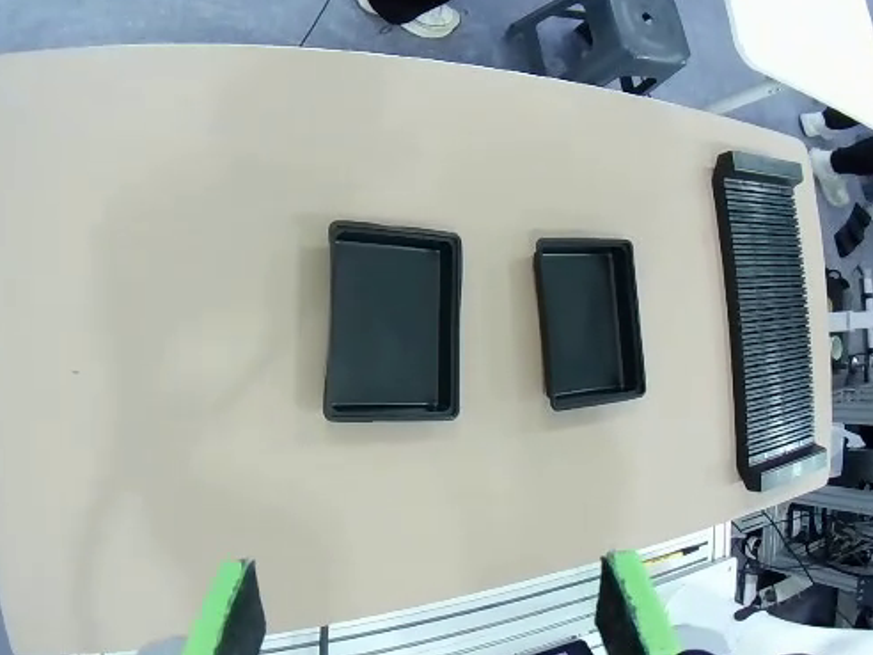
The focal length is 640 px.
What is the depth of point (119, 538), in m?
0.542
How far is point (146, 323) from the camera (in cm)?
55.1
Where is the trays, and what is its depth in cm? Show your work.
Position in the image: (394, 320)
Endpoints: (328, 321), (458, 323)
Apparent size = √((458 − 328)² + (323 − 321)²) = 130 px
Actual size ≈ 13.1 cm
Depth = focal length × actual size ÷ apparent size = 640 × 13.1 ÷ 130 = 64.5 cm
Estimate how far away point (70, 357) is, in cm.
52.2
